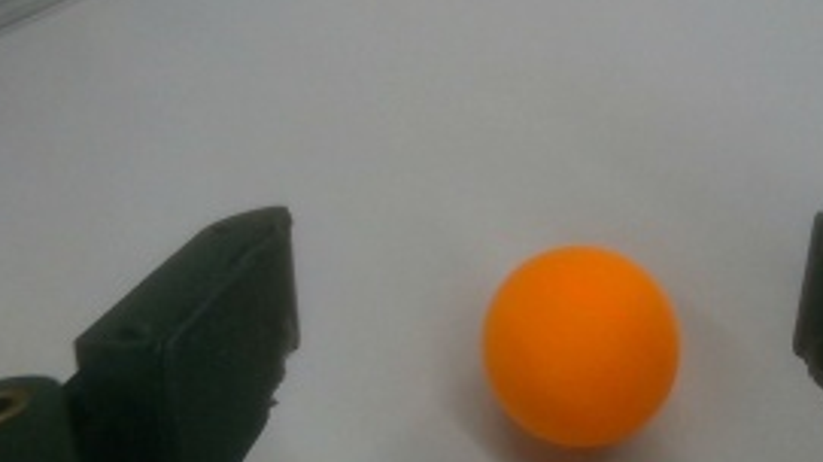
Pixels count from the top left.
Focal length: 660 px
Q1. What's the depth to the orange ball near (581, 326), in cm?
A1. 12.5 centimeters

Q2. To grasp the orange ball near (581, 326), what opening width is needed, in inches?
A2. 1.5 inches

